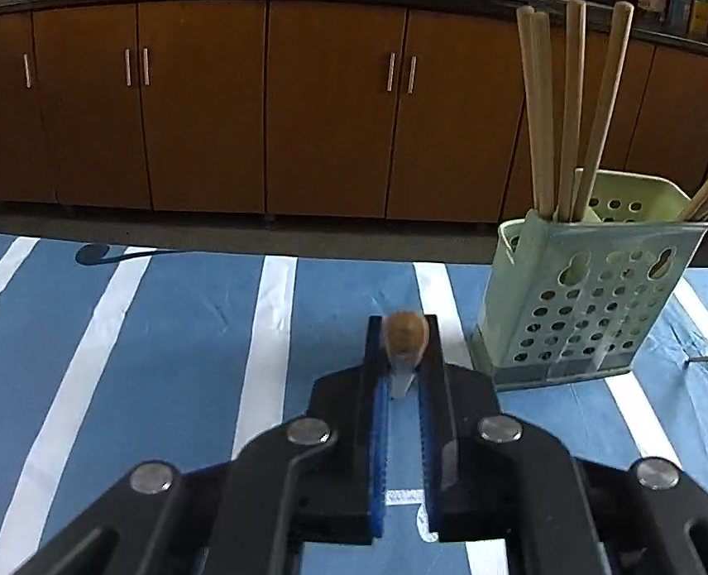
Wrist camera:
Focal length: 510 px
Let me know the depth of the surface at (x=651, y=122). I need it in cm. 141 centimeters
Tell me how far into the scene the surface at (x=68, y=89) sits, measured from the camera. I need it in cm. 131 centimeters
Depth to the surface at (x=469, y=65), please. I need it in cm. 131 centimeters
Give the 3D distance separating the surface at (x=703, y=55) and the surface at (x=651, y=122). I need it in cm. 31 centimeters
I need to know: is the surface at (x=695, y=101) over 200 centimeters from the camera? no
Give me the depth of the surface at (x=227, y=98). I need it in cm. 136 centimeters
How much distance separates the camera from the surface at (x=330, y=183), in cm? 155 centimeters
How far does the camera sit from the surface at (x=703, y=55), in cm? 125 centimeters
